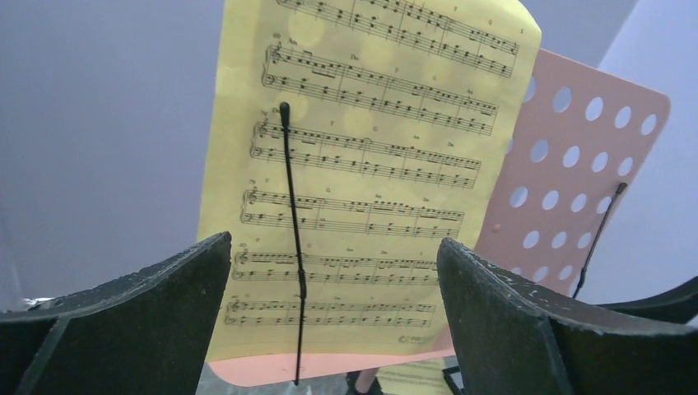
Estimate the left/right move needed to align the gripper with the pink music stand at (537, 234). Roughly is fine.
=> To line the gripper up with the pink music stand, it needs to move 19 centimeters right.
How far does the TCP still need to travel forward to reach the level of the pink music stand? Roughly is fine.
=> Along where the gripper points, the separation between its tips and the pink music stand is 11 centimeters.
